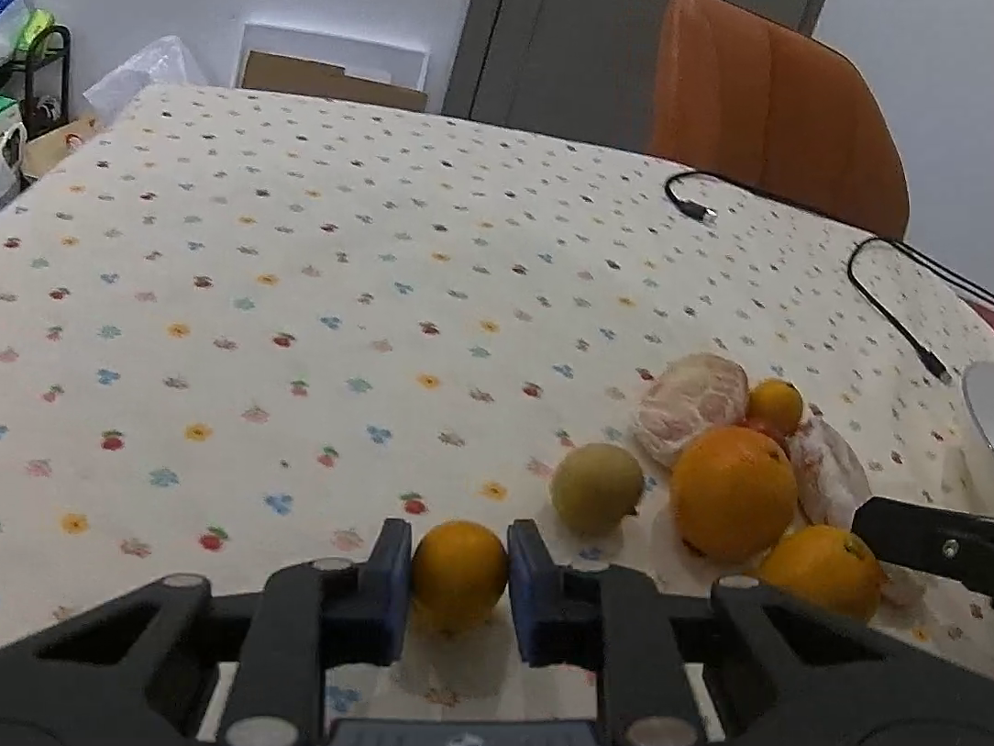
The green-brown fruit near (600, 480) has a width of 1 inch.
The distance from the camera to the small orange citrus fruit near (733, 484) is 7 inches.
